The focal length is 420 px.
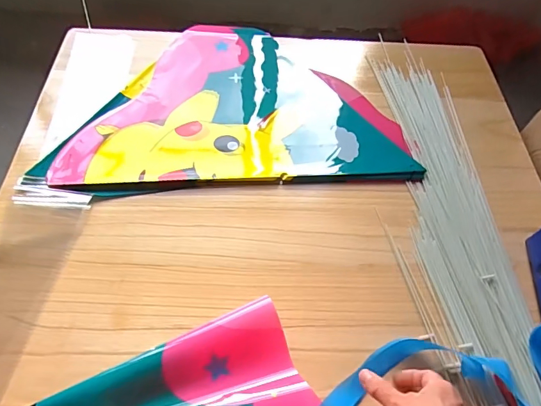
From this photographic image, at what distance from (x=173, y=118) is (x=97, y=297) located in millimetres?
293

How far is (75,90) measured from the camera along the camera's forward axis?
0.68 m

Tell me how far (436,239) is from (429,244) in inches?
0.57

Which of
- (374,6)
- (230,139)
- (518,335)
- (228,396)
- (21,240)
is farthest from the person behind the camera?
(374,6)

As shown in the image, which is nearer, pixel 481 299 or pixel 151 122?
pixel 481 299

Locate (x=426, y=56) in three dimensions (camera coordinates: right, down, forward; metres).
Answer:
(0.289, -0.272, 0.789)

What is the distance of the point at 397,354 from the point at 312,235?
0.18m

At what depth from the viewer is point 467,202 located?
1.976 ft

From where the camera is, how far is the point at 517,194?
2.056 feet

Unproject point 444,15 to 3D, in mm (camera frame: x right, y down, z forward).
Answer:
(644, -695, 1572)

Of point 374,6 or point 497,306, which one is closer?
point 497,306

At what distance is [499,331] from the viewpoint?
0.50m

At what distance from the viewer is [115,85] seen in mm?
695

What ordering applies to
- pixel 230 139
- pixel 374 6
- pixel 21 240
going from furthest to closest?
pixel 374 6 → pixel 230 139 → pixel 21 240

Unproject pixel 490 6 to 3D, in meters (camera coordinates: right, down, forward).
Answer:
(0.763, -0.684, 1.478)

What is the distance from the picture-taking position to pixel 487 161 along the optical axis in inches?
26.08

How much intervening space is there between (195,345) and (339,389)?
0.16 m

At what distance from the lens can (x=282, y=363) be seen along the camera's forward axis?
46.2 centimetres

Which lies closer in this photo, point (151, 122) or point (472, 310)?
point (472, 310)

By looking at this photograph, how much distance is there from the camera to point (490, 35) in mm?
1520

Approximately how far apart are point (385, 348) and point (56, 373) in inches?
13.94

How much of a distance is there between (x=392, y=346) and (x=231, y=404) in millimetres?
186

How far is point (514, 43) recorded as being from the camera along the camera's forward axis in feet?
4.89
